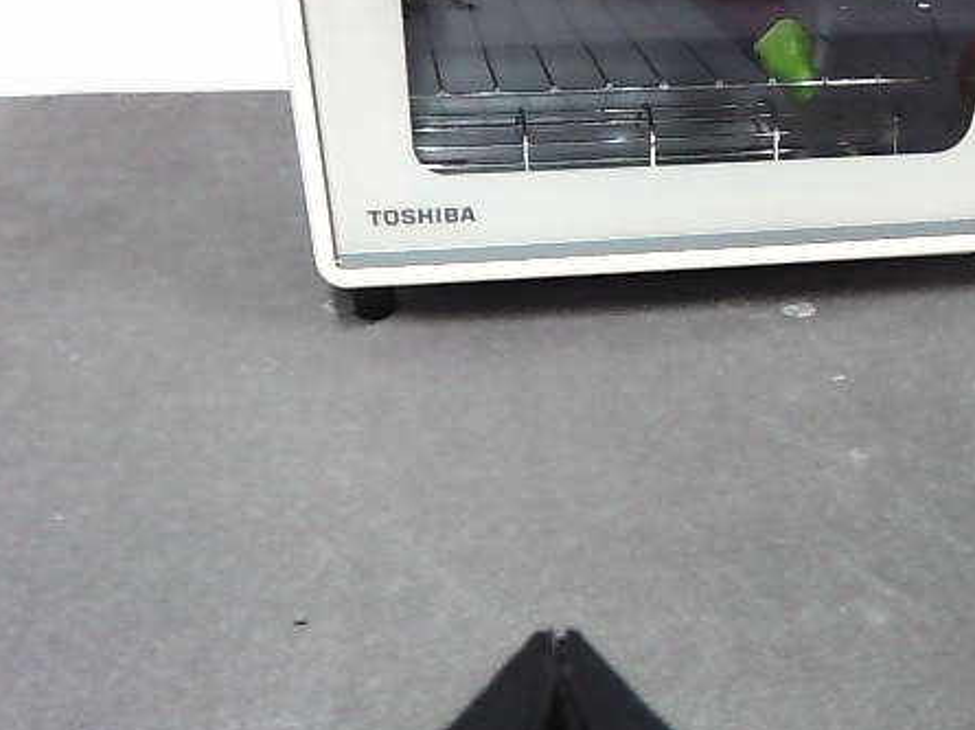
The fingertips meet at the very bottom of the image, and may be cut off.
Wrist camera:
In which lateral direction, left or right, does the oven at column 715, row 198 sit relative to the gripper?
Answer:
Pretty sure it's right.
Moving forward 60 centimeters along where it's aimed, does the hand stay short of the oven at column 715, row 198?
Answer:
no
In the wrist cam, what up/down offset separates the end effector's pointing axis from the oven at column 715, row 198?
Answer:
Just 3.1 centimeters up.
